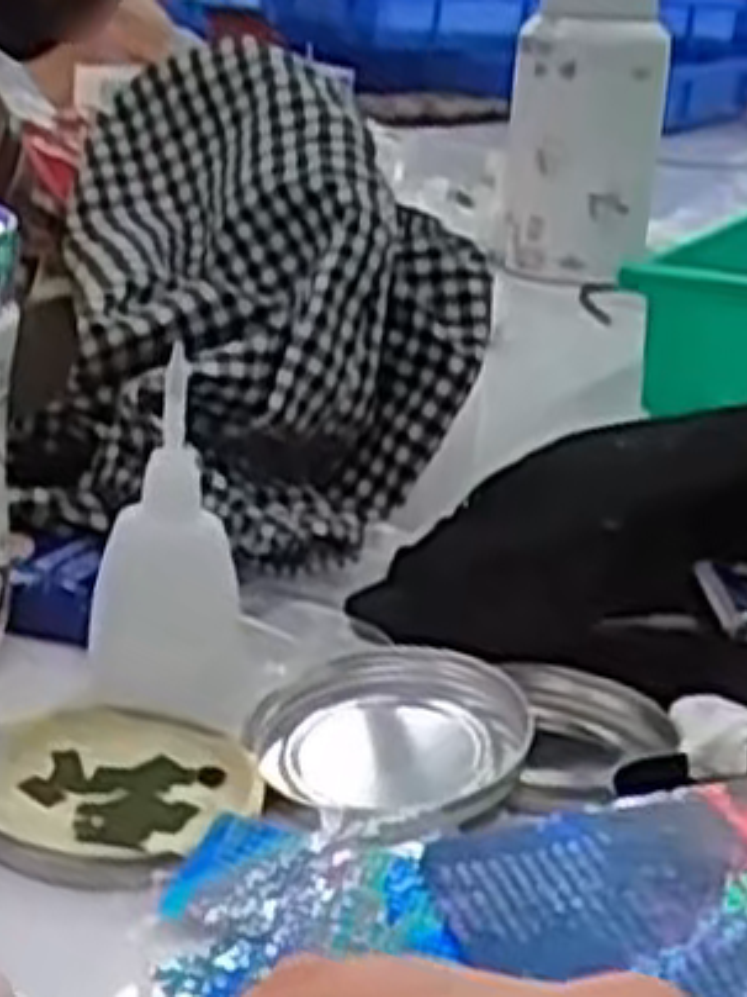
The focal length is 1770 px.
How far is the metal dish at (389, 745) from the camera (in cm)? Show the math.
Edges: (246, 727), (533, 738)
Real size ≈ 8.0 cm
Apparent size = sqrt((533 - 246)^2 + (738 - 727)^2) = 287 px
Depth = focal length * real size / apparent size = 1770 * 8.0 / 287 = 49.3 cm
